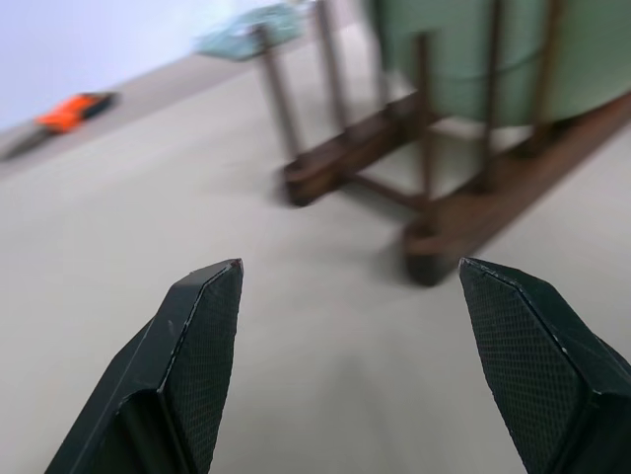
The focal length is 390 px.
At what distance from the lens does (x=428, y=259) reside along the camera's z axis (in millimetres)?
163

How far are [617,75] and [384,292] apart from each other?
0.454 ft

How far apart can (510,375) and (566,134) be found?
0.174 m

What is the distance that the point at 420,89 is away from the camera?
133 mm

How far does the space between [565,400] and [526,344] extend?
0.012 meters

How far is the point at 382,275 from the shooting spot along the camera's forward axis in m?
0.178

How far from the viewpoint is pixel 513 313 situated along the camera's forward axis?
0.077m

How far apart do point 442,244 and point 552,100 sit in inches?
3.54

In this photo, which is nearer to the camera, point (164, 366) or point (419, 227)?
point (164, 366)

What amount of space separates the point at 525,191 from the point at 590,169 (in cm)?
5.3

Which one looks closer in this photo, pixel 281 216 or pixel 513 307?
pixel 513 307

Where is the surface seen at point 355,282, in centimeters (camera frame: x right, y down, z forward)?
(1.8, 2.0, 17.7)

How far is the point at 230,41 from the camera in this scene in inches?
22.58

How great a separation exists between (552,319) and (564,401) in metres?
0.014

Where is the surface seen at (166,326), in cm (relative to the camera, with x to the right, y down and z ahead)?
(-2.6, 1.5, 6.7)

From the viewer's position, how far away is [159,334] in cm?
6.6

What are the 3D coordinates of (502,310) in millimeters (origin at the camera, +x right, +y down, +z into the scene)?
(39, 15, 81)

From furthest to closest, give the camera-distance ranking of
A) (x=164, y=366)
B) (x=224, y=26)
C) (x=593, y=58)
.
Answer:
(x=224, y=26)
(x=593, y=58)
(x=164, y=366)

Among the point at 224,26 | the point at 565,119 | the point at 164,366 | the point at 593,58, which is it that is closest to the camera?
the point at 164,366

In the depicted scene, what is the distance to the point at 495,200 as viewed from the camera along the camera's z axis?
0.580 feet

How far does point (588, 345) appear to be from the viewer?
6.3 cm

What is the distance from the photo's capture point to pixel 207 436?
0.071 meters

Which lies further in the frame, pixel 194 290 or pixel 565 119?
pixel 565 119
